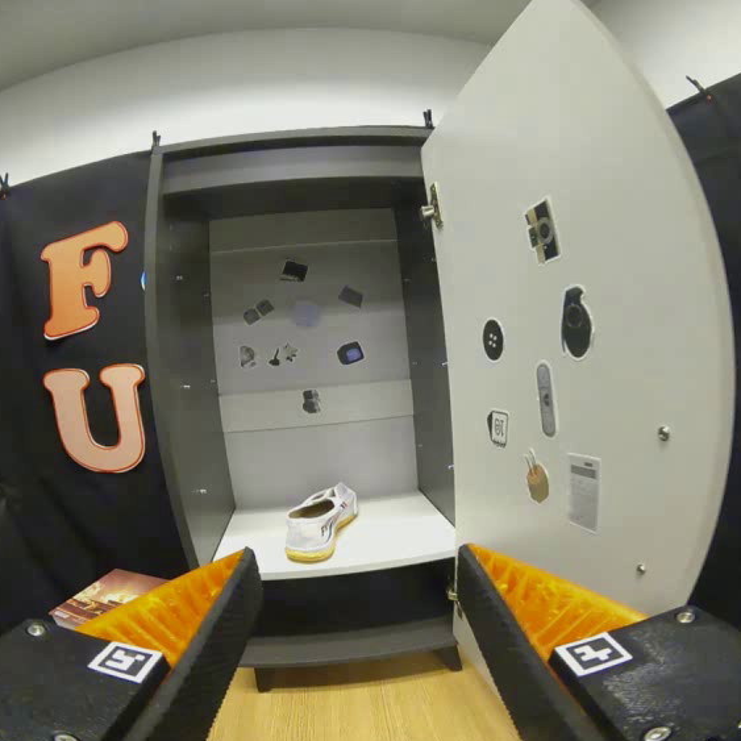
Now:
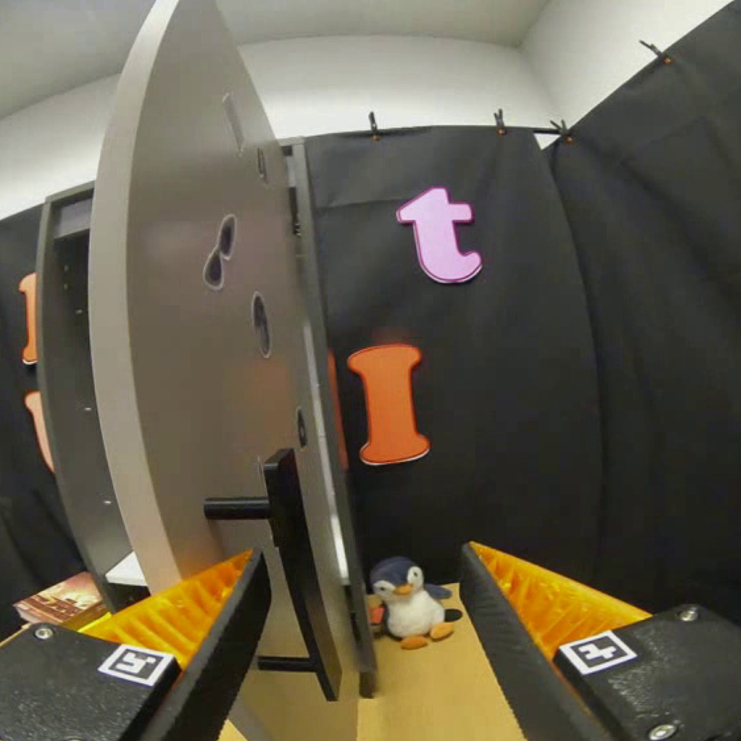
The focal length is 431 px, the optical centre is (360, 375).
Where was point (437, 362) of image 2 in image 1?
hidden
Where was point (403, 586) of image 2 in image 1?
hidden
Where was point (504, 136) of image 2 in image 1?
hidden
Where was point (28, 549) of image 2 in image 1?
[39, 546]
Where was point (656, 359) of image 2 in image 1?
hidden
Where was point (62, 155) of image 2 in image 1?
[89, 120]
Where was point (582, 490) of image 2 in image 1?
hidden
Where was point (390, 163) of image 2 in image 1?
hidden
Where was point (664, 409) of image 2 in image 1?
hidden
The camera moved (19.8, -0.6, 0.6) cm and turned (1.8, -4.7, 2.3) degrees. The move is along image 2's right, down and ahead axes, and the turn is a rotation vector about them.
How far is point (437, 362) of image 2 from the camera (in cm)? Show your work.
Same point in image 1: hidden, so can't triangulate
Estimated depth: about 93.0 cm
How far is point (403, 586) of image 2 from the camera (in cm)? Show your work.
Same point in image 1: hidden, so can't triangulate
Estimated depth: about 60.4 cm
